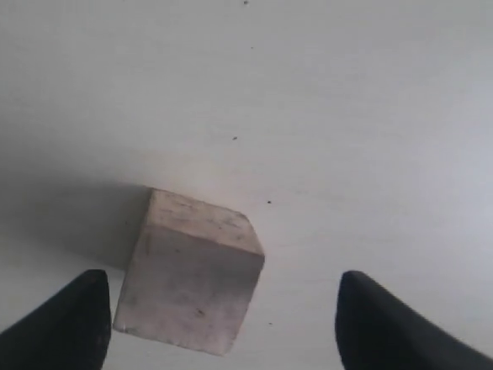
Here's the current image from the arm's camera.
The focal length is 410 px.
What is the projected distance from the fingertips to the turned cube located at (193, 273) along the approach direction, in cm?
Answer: 0.6
